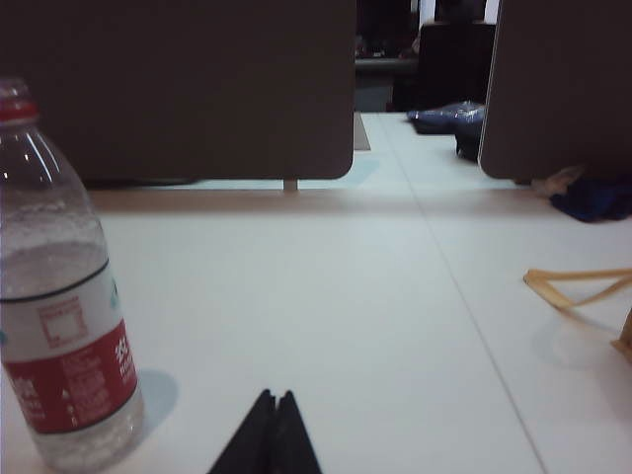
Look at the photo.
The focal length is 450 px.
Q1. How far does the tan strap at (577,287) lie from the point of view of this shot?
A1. About 46.2 cm.

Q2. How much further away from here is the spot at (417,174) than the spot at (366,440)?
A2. About 52.6 cm.

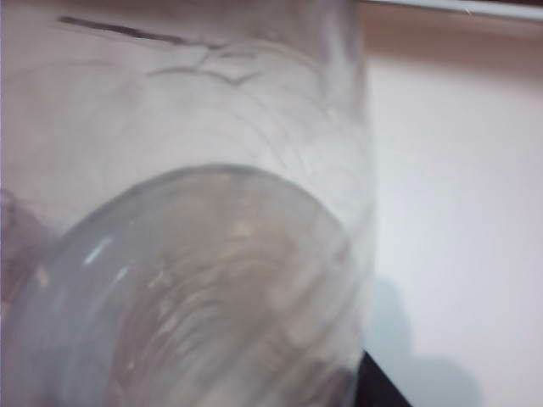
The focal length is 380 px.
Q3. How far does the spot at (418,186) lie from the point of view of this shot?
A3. About 34.9 cm.

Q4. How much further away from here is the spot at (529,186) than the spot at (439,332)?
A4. About 4.7 cm.

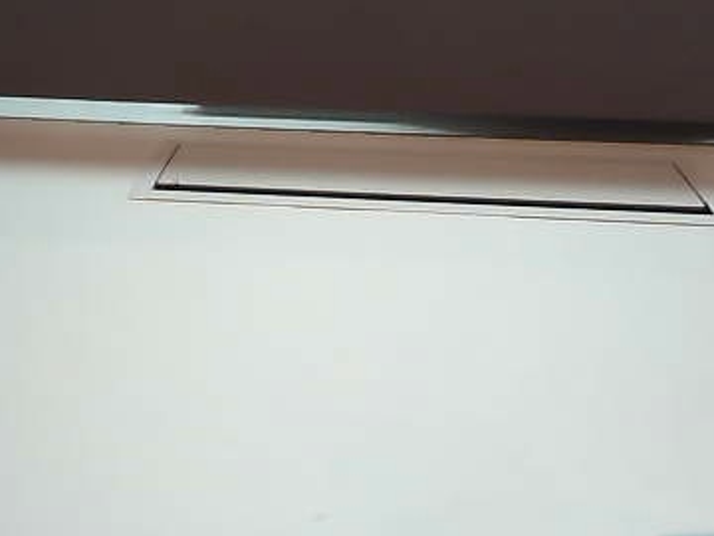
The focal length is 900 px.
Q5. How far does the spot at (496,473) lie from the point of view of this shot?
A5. About 37.0 cm.

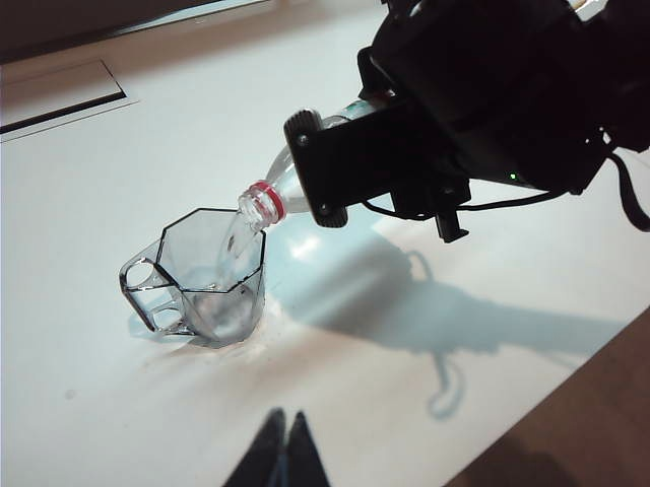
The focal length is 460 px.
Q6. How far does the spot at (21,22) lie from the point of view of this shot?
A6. About 57.6 cm.

